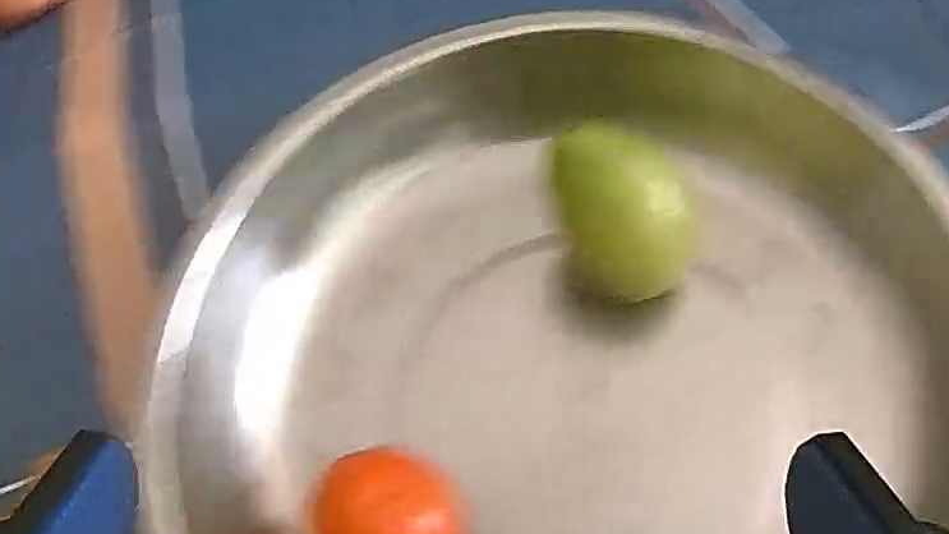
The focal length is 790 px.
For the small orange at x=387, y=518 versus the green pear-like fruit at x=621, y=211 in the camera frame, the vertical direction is down.
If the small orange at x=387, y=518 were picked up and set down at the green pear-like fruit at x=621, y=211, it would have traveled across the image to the right.
